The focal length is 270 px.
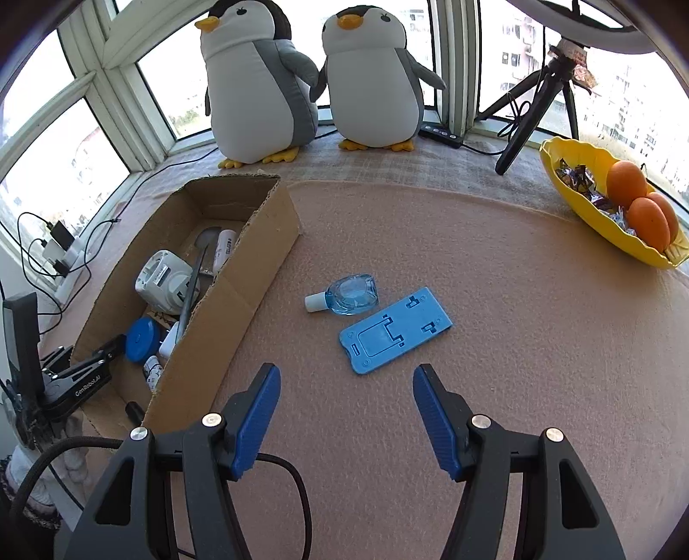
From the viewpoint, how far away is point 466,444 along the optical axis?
6.5cm

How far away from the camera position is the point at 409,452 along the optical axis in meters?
0.147

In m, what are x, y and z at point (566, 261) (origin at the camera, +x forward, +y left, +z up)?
(0.192, -0.216, 0.037)

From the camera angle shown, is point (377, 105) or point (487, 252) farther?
point (377, 105)

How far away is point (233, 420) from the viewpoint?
7.4cm

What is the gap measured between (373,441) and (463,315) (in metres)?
0.112

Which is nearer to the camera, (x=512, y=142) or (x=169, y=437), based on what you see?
(x=169, y=437)

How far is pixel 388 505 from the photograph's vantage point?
131 mm

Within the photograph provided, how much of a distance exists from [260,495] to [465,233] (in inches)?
10.94

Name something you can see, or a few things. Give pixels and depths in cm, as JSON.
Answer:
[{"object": "flat blue phone stand", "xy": [394, 332], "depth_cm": 18.5}, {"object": "eye-drop bottle", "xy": [349, 295], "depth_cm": 20.0}]

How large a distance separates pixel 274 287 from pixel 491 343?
0.185 metres

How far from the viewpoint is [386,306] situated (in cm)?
20.3

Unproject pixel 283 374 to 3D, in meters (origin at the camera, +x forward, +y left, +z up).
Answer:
(0.188, 0.047, -0.056)

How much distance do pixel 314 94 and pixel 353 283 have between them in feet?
0.957

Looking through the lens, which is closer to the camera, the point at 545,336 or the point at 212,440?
the point at 212,440

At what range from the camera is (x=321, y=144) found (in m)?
0.360

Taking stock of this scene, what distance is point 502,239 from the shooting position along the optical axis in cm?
21.6

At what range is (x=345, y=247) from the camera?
0.239 metres
